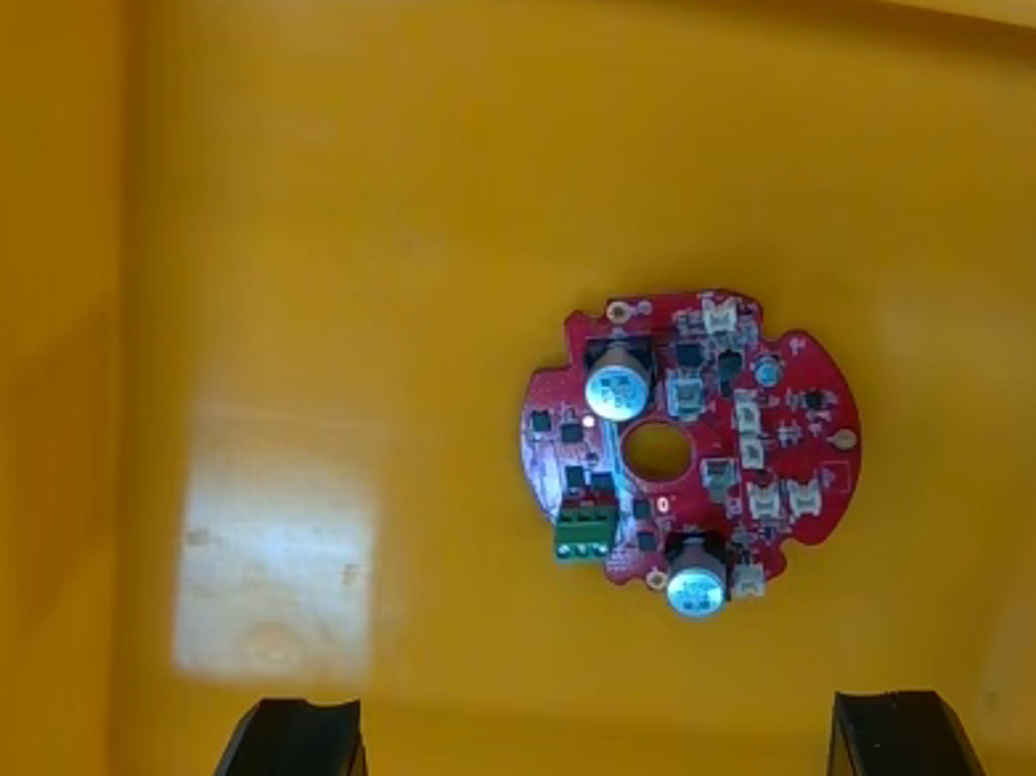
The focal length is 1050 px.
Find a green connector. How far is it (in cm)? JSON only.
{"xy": [576, 528], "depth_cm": 28.4}
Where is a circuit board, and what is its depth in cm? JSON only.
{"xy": [767, 446], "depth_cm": 27.7}
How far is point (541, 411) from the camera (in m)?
0.282
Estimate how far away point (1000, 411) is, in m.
0.294
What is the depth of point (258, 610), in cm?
30.4
